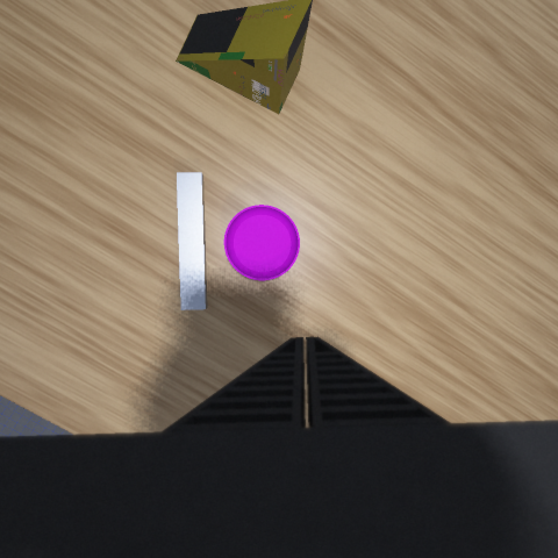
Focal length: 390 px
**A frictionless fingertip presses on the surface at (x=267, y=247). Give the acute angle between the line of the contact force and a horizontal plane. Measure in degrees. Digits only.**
90

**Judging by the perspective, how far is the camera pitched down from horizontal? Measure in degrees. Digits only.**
87

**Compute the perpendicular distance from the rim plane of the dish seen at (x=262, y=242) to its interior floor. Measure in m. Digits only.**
0.015

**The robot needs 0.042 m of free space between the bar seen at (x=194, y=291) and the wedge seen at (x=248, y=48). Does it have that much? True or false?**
true

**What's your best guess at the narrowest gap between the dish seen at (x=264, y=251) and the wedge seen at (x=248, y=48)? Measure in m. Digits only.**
0.092

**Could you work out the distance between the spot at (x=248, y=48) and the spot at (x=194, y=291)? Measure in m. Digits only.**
0.213

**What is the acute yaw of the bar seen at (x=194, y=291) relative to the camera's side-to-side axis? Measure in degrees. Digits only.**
89

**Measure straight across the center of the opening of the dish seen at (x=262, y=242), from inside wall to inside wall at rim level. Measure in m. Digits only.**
0.068

